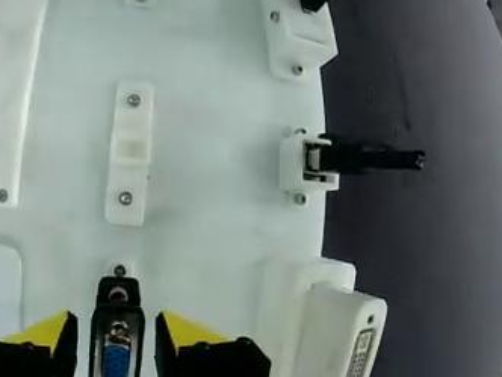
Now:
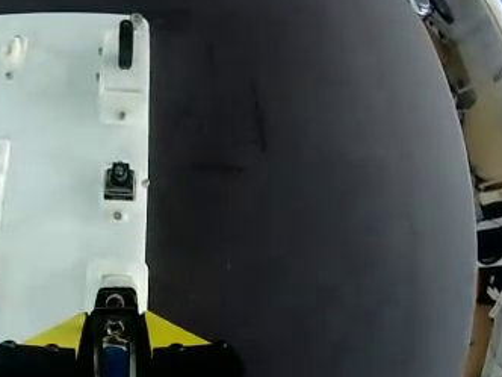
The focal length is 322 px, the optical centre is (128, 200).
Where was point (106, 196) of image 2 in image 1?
[305, 173]
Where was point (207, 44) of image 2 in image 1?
[354, 4]
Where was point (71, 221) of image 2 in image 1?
[245, 207]
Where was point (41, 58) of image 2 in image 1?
out of view
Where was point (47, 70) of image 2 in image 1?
out of view
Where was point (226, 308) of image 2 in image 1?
hidden
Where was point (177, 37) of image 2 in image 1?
out of view
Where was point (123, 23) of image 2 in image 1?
out of view
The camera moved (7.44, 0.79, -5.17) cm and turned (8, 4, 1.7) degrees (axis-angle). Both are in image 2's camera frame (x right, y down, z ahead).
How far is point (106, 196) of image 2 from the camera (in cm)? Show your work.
Match in image 1: (305, 173)
Lens distortion: too large to triangulate
Estimated depth ~ 17.1 cm
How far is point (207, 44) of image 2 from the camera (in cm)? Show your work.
Match in image 1: (354, 4)
Lens distortion: too large to triangulate
Estimated depth ~ 22.1 cm
